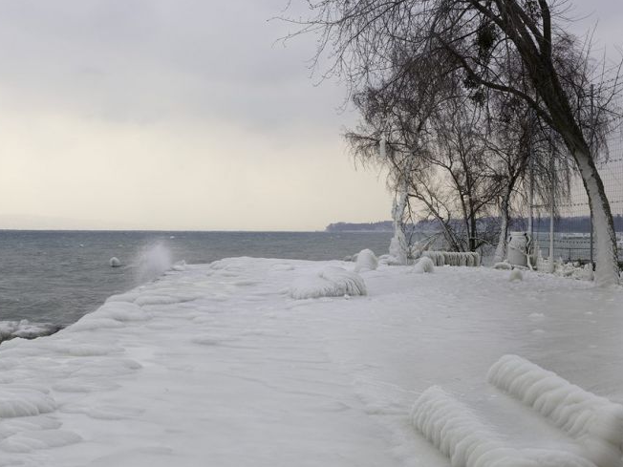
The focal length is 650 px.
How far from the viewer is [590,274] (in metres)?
11.3

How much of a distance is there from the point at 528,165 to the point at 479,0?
7.32m

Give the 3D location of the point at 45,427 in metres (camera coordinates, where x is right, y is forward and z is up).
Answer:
(-1.13, 2.68, -0.83)

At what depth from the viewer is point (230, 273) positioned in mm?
12446

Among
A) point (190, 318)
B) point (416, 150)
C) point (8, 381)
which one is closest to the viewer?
point (8, 381)

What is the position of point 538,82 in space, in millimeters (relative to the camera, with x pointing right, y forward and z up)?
(3015, 8924, 2015)

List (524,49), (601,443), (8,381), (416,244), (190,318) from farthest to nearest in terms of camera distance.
(416,244)
(524,49)
(190,318)
(8,381)
(601,443)

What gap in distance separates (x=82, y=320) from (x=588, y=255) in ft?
35.8

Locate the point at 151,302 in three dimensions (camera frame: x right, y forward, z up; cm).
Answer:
(-185, 739, -80)

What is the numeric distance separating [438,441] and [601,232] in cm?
801

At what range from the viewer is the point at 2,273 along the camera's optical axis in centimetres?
2476

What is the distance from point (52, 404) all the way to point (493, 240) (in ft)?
59.4

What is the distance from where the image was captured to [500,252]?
17.4m

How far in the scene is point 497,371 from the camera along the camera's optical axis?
11.0ft

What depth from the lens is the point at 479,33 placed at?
943 centimetres

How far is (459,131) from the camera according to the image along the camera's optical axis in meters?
14.5

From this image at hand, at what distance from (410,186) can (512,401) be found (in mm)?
15325

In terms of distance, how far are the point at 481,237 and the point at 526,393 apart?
55.9 ft

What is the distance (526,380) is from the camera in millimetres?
2998

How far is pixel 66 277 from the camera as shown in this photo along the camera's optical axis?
2261 centimetres

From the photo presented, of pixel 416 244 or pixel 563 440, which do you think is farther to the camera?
pixel 416 244

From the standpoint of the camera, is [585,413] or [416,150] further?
[416,150]

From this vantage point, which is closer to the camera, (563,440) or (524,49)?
(563,440)
